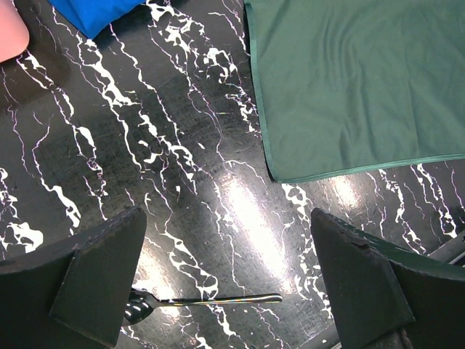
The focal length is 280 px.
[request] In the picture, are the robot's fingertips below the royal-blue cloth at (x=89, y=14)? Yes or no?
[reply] yes
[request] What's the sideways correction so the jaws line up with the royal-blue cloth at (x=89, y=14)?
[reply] 15.5 centimetres left
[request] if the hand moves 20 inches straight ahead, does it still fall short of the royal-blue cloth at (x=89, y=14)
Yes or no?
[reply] no
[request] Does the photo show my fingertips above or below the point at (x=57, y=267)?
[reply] above
